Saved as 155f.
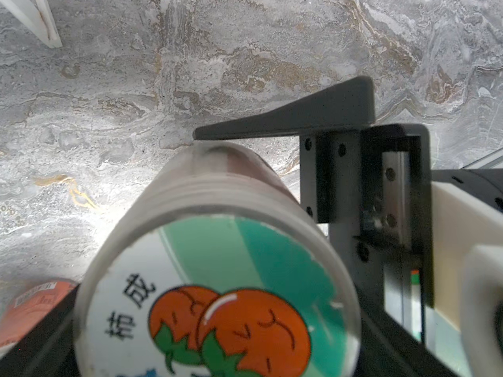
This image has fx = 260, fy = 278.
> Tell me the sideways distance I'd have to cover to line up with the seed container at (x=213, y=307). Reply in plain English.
Maybe 1 millimetre left.
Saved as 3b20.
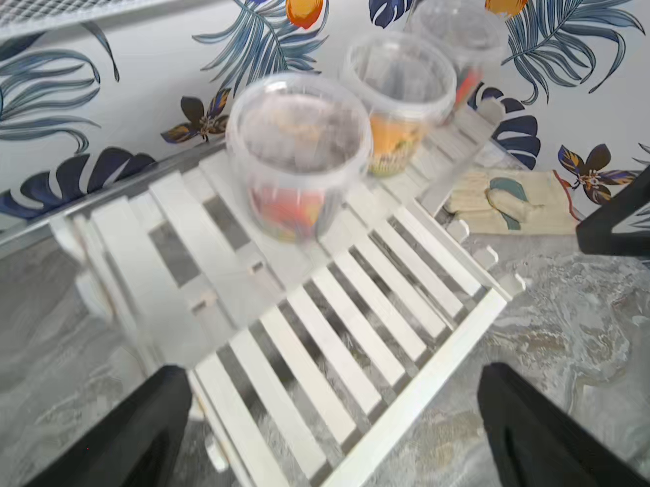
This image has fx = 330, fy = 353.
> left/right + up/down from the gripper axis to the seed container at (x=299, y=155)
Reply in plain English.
Approximately 17 millimetres left and 36 millimetres up.
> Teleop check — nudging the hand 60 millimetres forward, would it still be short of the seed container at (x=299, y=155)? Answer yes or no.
yes
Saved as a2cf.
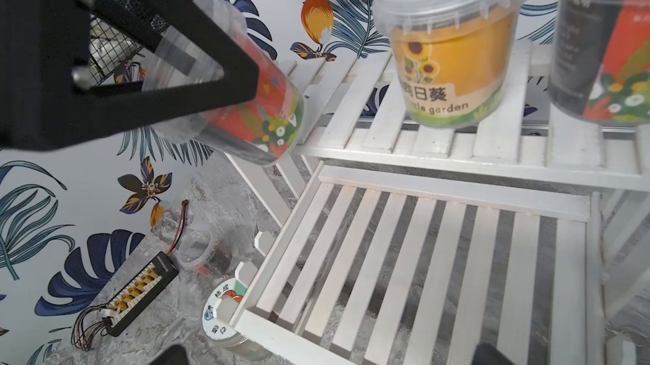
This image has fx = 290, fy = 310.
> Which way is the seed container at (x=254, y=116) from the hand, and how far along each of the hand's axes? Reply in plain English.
To get to the seed container at (x=254, y=116): 45 millimetres left, 52 millimetres up and 101 millimetres forward.
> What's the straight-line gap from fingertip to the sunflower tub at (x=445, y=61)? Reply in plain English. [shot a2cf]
It measures 124 millimetres.
